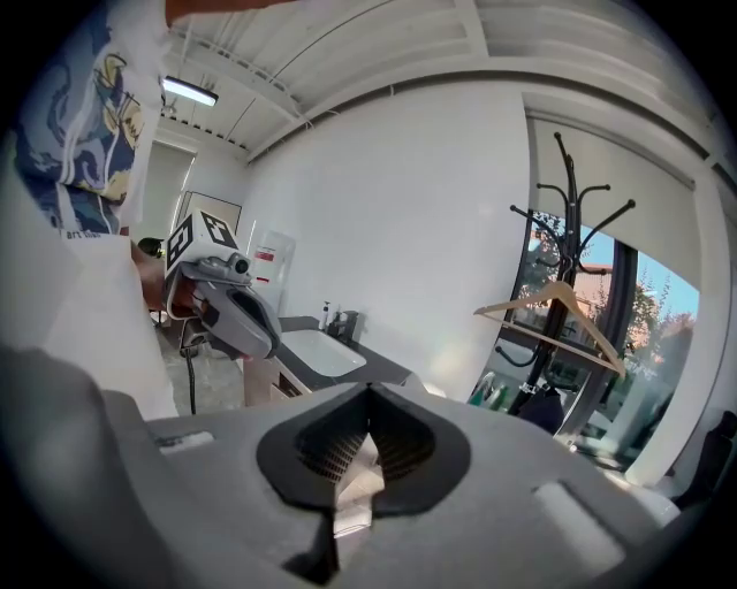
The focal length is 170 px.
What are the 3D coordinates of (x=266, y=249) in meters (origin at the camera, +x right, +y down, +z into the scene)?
(-0.832, -0.375, 1.263)

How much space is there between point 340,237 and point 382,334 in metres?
0.678

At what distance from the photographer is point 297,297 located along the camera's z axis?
131.7cm

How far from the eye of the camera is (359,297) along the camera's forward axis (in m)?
1.000

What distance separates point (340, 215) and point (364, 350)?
35.05 inches

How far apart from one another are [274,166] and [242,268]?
267.9 cm

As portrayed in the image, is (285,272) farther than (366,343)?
Yes

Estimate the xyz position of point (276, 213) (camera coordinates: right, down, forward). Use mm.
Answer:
(-991, -879, 1633)

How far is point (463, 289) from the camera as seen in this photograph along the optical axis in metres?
0.711

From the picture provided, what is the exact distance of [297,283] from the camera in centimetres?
132.6

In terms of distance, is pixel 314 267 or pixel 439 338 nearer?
pixel 439 338

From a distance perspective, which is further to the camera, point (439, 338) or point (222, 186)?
point (222, 186)

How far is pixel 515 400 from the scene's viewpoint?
1.251 ft

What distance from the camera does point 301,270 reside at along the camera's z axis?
4.301 feet

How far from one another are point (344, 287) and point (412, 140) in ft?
3.381

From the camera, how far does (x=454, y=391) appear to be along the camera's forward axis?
0.696m

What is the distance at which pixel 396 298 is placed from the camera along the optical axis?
2.886ft

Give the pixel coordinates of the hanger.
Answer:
(554, 314)

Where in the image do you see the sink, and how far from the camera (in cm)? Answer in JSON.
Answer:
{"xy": [324, 350], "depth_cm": 85.3}

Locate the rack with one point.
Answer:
[570,221]
